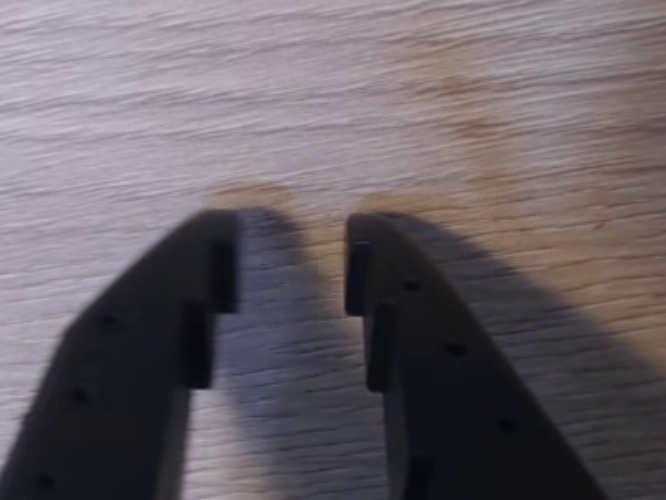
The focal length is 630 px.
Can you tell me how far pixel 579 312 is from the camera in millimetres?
128

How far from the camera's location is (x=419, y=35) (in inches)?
4.65

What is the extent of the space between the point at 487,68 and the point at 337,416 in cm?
7.3

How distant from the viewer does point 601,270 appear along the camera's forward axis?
127 millimetres

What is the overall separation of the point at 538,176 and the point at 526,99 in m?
0.015

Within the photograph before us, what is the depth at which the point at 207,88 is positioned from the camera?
0.117 metres

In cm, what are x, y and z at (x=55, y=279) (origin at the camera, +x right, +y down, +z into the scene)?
(-5.5, 0.6, 12.2)

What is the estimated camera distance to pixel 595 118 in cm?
12.2

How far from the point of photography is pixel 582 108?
12.2 centimetres

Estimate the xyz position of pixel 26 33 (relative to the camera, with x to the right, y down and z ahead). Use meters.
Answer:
(-0.059, -0.041, 0.114)

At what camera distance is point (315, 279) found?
125 millimetres

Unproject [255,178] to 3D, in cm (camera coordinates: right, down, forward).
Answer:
(-1.5, -1.4, 12.1)

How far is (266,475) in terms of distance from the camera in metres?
0.131

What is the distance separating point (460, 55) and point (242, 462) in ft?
0.294

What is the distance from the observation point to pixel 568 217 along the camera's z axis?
0.125m

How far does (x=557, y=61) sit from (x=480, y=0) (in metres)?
0.018

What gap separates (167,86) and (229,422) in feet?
0.221
